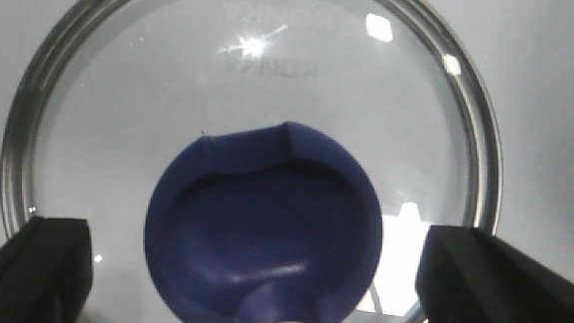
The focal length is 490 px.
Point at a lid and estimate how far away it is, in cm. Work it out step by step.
Pixel: (237, 32)
Endpoints: (1, 168), (499, 168)
Size in pixels = 499 − 1 = 498 px
Actual size ≈ 17.7 cm
Distance from the camera = focal length × actual size / size in pixels = 490 × 17.7 / 498 = 17.4 cm
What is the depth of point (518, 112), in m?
0.183
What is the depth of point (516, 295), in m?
0.081
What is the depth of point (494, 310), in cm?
7.8
